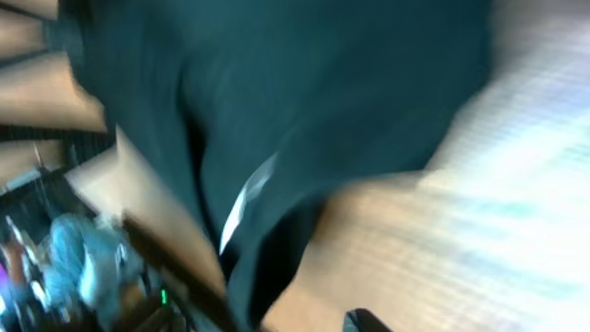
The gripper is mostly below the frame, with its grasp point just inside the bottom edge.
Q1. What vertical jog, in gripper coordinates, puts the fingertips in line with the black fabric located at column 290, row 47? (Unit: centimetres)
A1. up by 4.9

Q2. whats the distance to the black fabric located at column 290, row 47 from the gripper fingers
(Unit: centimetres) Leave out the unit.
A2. 9.4

